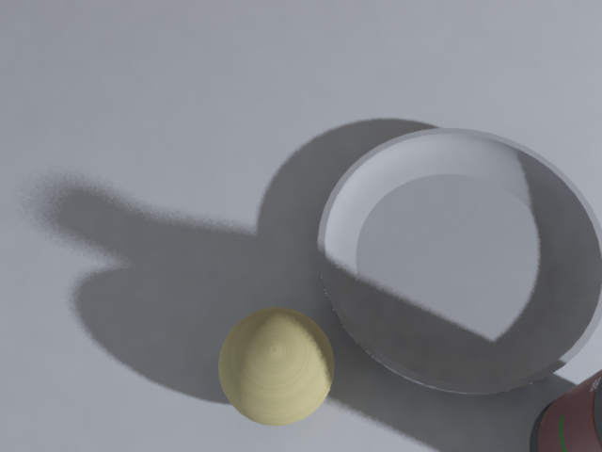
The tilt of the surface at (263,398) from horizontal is 49 deg.
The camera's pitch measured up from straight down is 26 deg.
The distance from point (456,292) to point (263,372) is 127 mm.
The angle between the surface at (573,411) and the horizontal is 90 deg.
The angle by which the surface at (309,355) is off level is 36 deg.
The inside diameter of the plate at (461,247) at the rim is 149 mm.
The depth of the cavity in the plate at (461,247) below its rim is 17 mm.
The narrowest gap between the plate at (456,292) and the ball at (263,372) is 14 mm.
